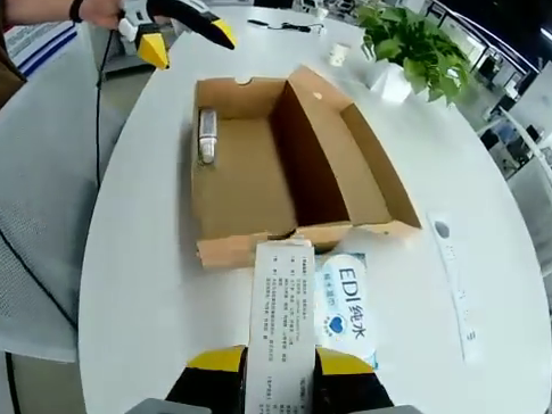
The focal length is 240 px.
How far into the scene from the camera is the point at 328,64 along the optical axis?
676 millimetres

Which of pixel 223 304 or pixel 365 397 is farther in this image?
pixel 223 304

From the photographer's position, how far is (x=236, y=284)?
268 millimetres

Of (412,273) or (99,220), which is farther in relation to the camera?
(412,273)

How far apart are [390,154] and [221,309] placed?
0.440m

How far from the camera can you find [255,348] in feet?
0.265

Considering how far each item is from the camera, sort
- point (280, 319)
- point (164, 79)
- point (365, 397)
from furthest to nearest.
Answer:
point (164, 79) → point (280, 319) → point (365, 397)

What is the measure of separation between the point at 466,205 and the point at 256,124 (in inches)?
19.91

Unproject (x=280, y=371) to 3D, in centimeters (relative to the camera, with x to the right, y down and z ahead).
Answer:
(0.2, 6.2, 7.6)

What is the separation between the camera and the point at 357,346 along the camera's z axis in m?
0.189

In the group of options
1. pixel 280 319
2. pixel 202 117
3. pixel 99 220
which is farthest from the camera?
pixel 202 117

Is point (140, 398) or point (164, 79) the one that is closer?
point (140, 398)

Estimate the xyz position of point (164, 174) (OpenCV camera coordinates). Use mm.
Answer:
(-168, -53, 335)

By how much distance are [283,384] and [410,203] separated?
1.110 feet

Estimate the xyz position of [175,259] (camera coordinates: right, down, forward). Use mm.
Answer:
(-123, 62, 270)

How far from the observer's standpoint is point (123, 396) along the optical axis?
0.540 feet

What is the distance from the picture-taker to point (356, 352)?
18.6 centimetres

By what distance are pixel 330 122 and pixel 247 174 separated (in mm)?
198

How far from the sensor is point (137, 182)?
0.320 metres

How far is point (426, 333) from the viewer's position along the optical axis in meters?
0.268

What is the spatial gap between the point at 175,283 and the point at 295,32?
1.067 meters

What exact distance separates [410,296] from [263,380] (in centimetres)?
31.0

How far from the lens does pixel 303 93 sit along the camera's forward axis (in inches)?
15.04
